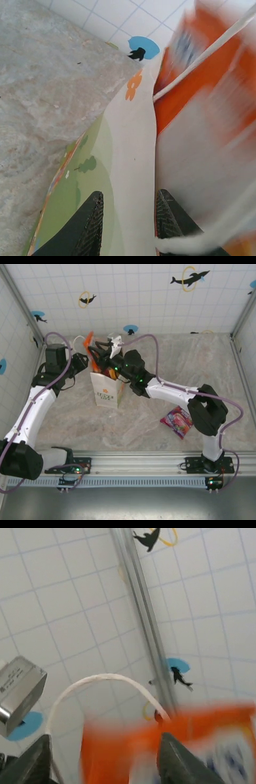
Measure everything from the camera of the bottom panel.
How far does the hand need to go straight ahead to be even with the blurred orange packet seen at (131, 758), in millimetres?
Around 24 millimetres forward.
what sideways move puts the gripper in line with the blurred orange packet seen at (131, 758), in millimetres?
That's 13 millimetres to the right.
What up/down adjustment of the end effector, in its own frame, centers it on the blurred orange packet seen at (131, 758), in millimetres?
Roughly 32 millimetres down.
